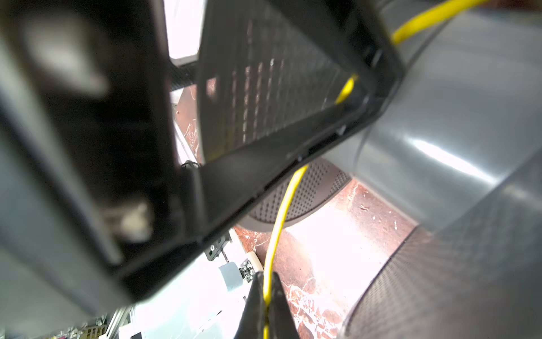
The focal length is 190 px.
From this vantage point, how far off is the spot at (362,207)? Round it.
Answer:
20 centimeters
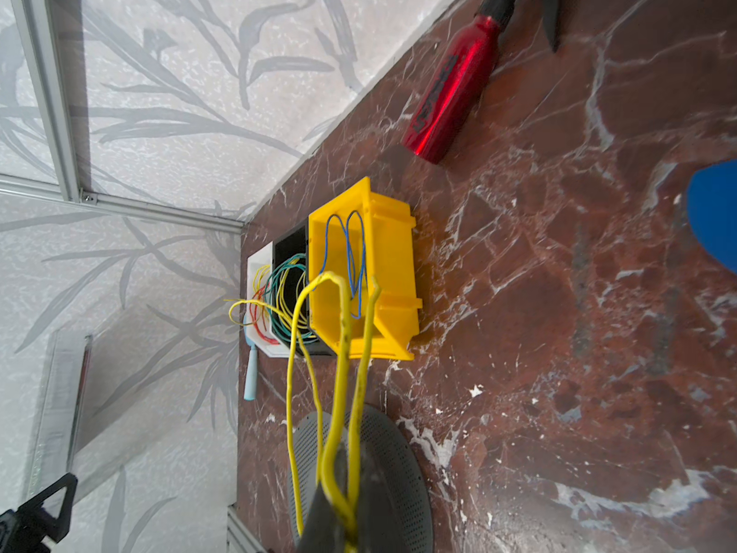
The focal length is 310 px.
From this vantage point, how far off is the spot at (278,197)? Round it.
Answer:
70 centimeters
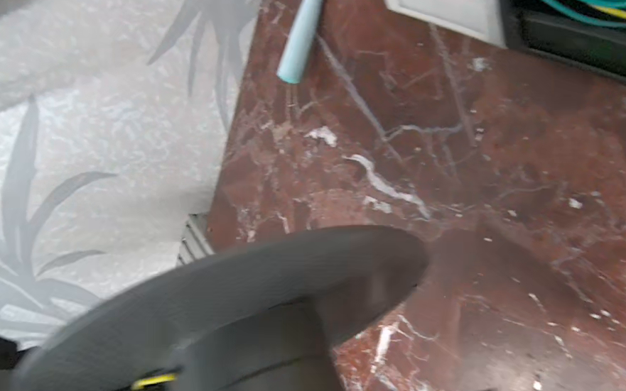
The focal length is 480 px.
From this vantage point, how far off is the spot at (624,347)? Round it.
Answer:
27 centimeters
